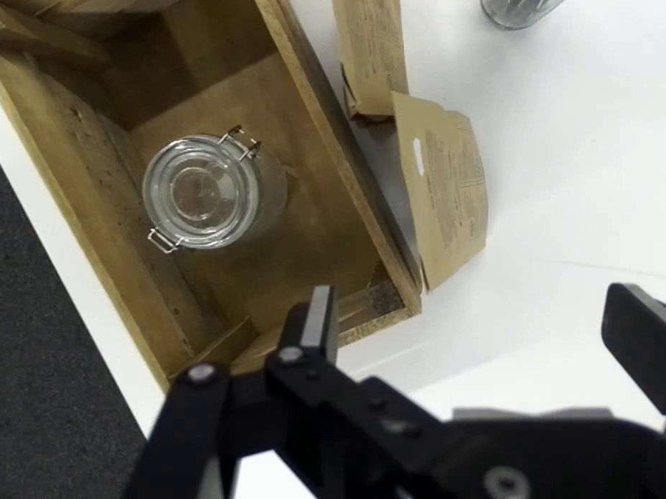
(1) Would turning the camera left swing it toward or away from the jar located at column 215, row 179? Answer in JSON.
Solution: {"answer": "toward"}
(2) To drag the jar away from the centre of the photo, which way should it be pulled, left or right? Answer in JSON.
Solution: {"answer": "left"}
